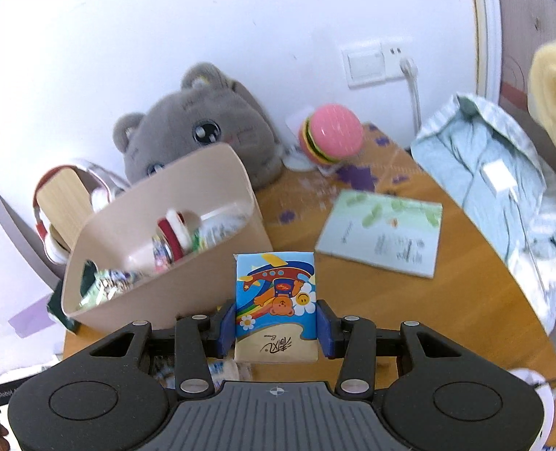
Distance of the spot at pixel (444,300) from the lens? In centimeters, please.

approx. 24.7 cm

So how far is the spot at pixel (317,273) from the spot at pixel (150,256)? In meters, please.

approx. 0.292 m

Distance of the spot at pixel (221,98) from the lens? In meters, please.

approx. 0.388 m

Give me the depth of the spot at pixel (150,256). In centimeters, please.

approx. 43.2 cm

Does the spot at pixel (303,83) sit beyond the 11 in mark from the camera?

yep

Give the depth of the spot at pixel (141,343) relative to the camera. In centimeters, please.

approx. 6.9 cm

